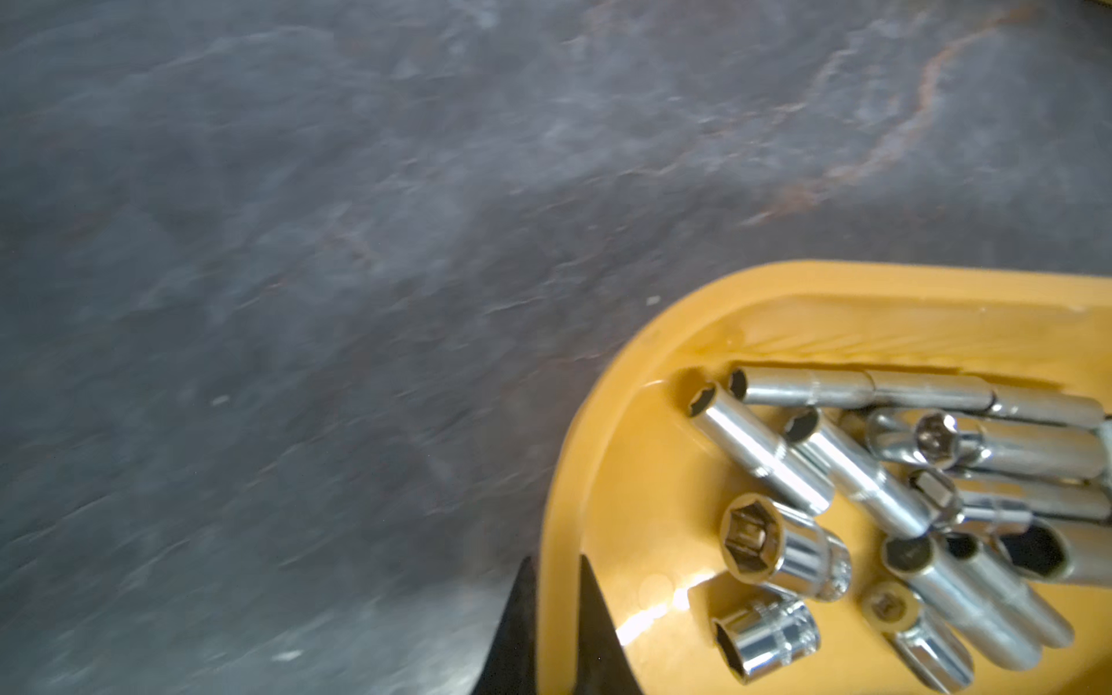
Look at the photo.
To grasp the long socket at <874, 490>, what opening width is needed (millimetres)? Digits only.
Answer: 14
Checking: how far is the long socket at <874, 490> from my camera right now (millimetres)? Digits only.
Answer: 118
